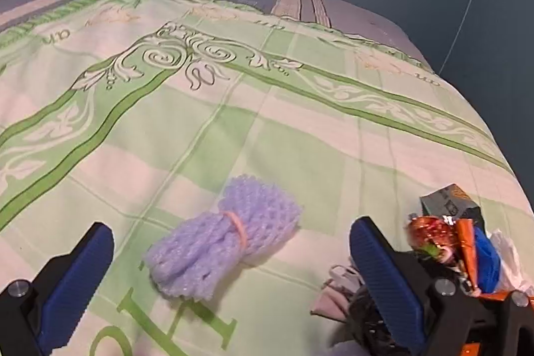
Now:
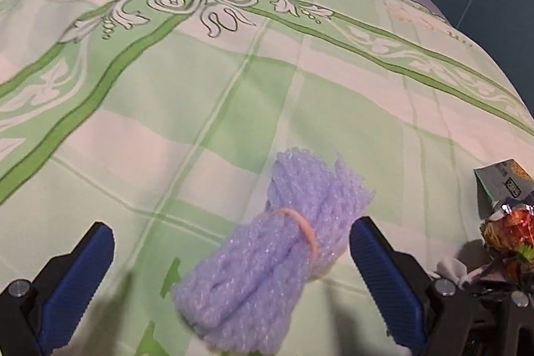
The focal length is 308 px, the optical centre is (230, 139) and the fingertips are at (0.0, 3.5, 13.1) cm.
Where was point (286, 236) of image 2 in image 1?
[221, 226]
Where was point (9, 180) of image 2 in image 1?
[35, 189]
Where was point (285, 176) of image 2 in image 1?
[232, 193]
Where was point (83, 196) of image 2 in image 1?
[89, 203]
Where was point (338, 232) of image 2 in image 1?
[266, 231]
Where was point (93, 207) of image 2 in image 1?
[96, 211]
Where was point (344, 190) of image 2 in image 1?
[275, 202]
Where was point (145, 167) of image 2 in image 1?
[135, 185]
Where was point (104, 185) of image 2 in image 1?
[104, 197]
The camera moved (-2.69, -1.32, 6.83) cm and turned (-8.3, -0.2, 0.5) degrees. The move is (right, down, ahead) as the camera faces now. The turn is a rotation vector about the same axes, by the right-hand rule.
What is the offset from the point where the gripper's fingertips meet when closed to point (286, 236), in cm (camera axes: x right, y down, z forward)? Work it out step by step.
In image 1: (221, 226)
Lens distortion: small
With the camera's turn undone = (221, 226) rotated by (8.3, 0.2, -0.5) degrees = (223, 179)
Parallax in x = 223 - 286 = -63 px
Pixels from centre = 223 - 230 = -7 px
Depth = (focal length × move right - pixels from centre × move ahead) / parallax = (308 × (-2.69) - (-7) × 6.83) / (-63) = (-828.52 - (-47.81)) / (-63) = -780.71 / (-63) = 12.4 cm
Right of the camera ≈ 2.4 cm
Down from the camera ≈ 4.1 cm
From the fingertips = (right, down, depth) - fingertips = (2.4, 4.1, 12.4) - (0.0, 3.5, 13.1) = (2.4, 0.6, -0.7) cm
If I closed now, would that point be between the fingertips? maybe
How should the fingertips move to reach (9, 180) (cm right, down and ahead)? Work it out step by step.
In image 1: (35, 189)
Lens distortion: too large to triangulate
Depth ≈ 14.6 cm
Right of the camera ≈ -13.0 cm
Down from the camera ≈ 2.4 cm
From the fingertips = (right, down, depth) - fingertips = (-13.0, 2.4, 14.6) - (0.0, 3.5, 13.1) = (-13.0, -1.1, 1.5) cm
If I closed now, would that point be between the fingertips? no
